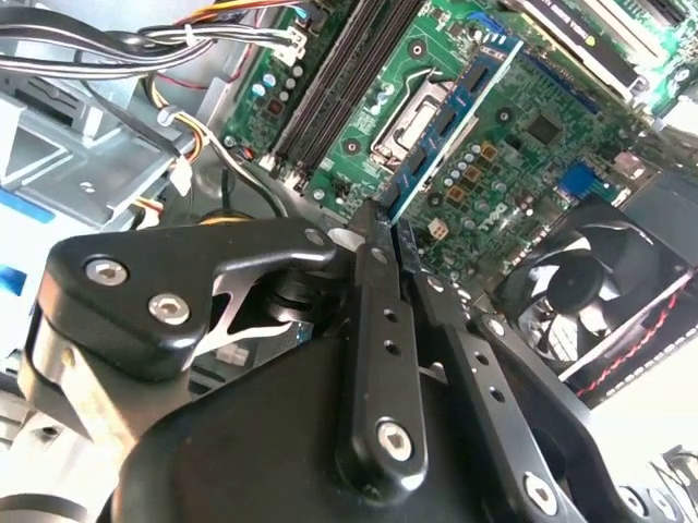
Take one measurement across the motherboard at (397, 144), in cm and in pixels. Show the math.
Physical size ~ 27.3 cm
Opposite edges: (235, 144), (640, 144)
Size in pixels = 640 - 235 = 405 px
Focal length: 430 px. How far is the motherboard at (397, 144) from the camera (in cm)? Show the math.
Distance = focal length * physical size / size in pixels = 430 * 27.3 / 405 = 29.0 cm
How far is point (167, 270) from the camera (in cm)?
8.2
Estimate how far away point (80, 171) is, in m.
0.195
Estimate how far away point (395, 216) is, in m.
0.162
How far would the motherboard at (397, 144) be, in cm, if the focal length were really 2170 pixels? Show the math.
Distance = focal length * physical size / size in pixels = 2170 * 27.3 / 405 = 146.3 cm
